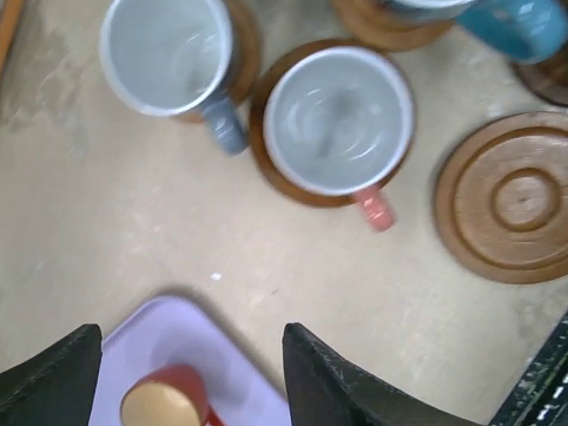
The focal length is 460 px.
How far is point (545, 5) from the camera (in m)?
0.194
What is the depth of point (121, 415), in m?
0.344
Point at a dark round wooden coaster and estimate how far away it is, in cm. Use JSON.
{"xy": [555, 79], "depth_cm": 27.1}
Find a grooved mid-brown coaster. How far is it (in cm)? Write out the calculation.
Position in the image: (510, 201)
Opposite edges: (510, 117), (510, 282)
Size in pixels = 282 - 117 = 165 px
Real size ≈ 10.6 cm
Depth = focal length × real size / size in pixels = 460 × 10.6 / 165 = 29.6 cm
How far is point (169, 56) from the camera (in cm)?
28.1
